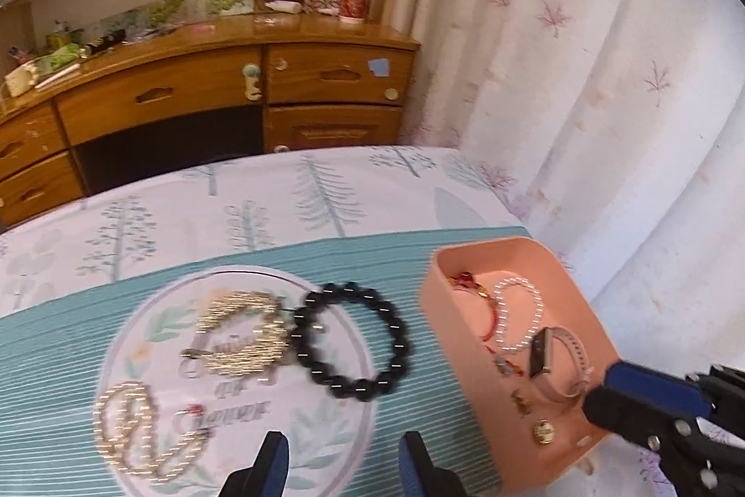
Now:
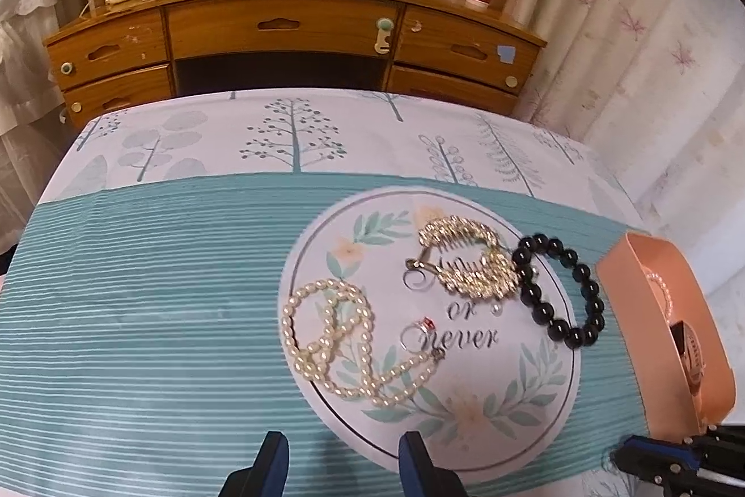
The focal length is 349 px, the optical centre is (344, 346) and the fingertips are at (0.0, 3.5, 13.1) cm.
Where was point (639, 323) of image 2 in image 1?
[459, 352]
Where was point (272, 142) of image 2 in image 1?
[102, 253]
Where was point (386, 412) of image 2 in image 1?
[167, 486]
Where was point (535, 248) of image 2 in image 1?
[323, 301]
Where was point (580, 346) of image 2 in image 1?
[376, 396]
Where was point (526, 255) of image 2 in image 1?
[308, 314]
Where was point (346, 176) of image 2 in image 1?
[151, 276]
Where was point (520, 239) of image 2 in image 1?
[306, 295]
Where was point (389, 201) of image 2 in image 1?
[181, 292]
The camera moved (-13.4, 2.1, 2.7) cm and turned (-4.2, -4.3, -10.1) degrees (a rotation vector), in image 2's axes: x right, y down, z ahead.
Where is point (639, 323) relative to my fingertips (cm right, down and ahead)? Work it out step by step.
Same point in image 1: (459, 352)
Lens distortion: too large to triangulate
Depth by eye ≈ 19.9 cm
Right of the camera ≈ 23.0 cm
Down from the camera ≈ -1.8 cm
Offset = (right, down, depth) − fingertips = (23.0, -1.8, 19.9) − (0.0, 3.5, 13.1) = (23.0, -5.3, 6.8) cm
Would closing now pinch that exact spot? no
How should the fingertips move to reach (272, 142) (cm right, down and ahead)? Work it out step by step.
Same point in image 1: (102, 253)
Lens distortion: too large to triangulate
Depth by eye ≈ 24.9 cm
Right of the camera ≈ -5.9 cm
Down from the camera ≈ -16.9 cm
Offset = (right, down, depth) − fingertips = (-5.9, -16.9, 24.9) − (0.0, 3.5, 13.1) = (-5.9, -20.4, 11.8) cm
Would closing now pinch that exact spot? no
